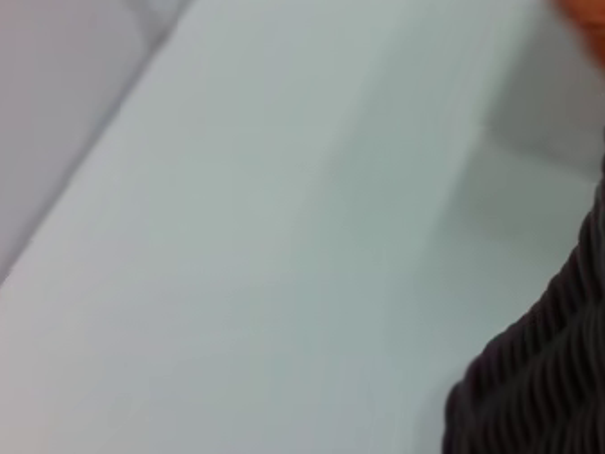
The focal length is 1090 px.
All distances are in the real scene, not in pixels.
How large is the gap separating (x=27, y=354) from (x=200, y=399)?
0.081 meters

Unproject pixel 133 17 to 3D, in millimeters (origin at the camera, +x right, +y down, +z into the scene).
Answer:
(-81, -102, 537)

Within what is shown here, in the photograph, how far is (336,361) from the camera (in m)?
0.447

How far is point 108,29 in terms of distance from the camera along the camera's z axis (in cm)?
51.9

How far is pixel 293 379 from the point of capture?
44.8 cm

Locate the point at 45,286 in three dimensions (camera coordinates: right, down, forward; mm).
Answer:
(-113, 26, 500)

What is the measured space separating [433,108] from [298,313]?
0.398ft

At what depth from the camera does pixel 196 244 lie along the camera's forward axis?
50.1 cm

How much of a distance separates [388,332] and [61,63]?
0.616 feet

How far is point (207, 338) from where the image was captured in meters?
0.471

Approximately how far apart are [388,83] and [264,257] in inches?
4.31

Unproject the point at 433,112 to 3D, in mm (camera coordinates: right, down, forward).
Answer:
(61, -54, 510)

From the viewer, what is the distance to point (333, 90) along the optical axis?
1.753ft

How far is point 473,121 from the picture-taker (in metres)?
0.501

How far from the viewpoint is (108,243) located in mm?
511

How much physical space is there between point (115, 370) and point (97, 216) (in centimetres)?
8.2

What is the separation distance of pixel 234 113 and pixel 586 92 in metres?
0.170

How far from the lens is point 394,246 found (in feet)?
1.549
